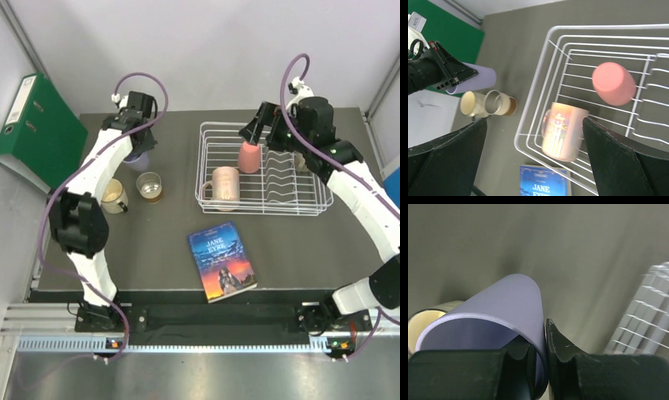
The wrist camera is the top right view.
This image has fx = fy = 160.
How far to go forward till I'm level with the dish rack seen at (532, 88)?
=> about 18.6 cm
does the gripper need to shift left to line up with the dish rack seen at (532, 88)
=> yes
